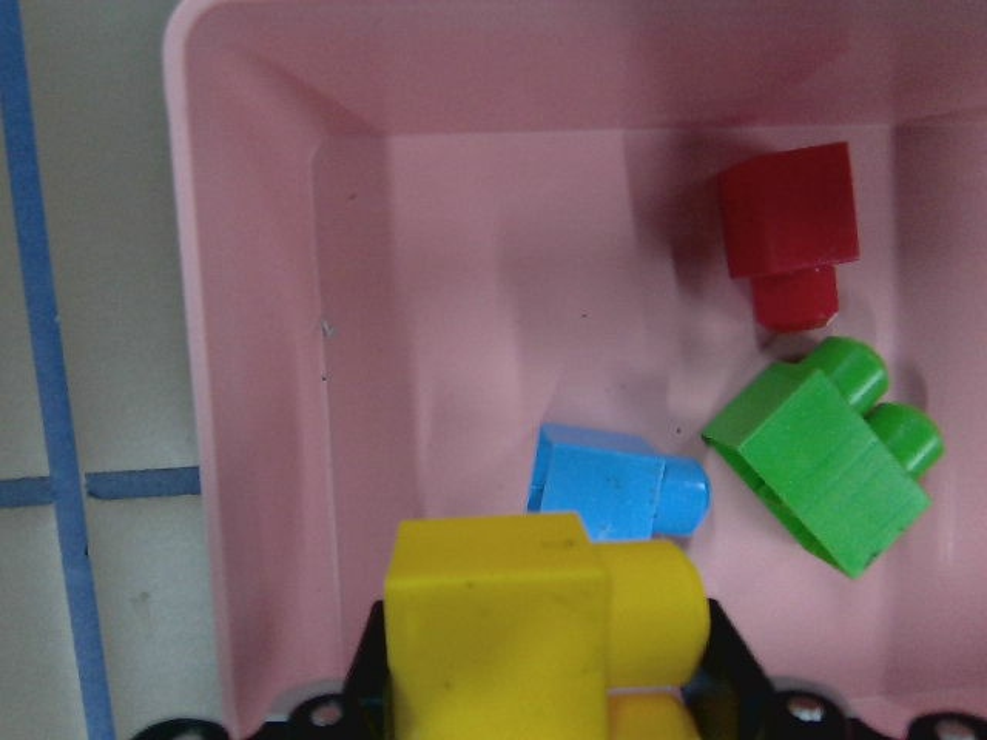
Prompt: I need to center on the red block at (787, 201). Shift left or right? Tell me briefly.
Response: Easy: right.

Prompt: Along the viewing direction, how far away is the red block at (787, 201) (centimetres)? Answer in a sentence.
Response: It's about 23.3 cm away.

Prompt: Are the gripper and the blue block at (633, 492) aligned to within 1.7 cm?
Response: no

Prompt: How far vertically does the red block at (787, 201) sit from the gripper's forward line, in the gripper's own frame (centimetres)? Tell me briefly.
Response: Target offset 10.5 cm up.

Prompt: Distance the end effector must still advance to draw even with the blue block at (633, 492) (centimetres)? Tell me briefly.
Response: Approx. 7.6 cm.

